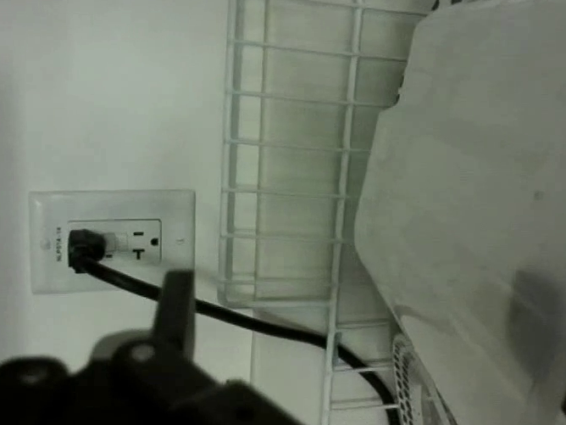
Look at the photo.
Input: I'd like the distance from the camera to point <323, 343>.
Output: Around 48.3 centimetres.
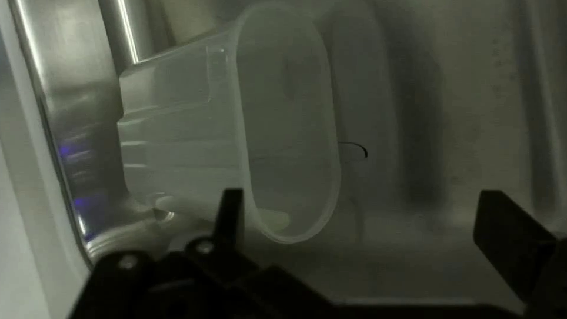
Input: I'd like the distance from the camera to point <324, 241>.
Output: Around 34.8 centimetres.
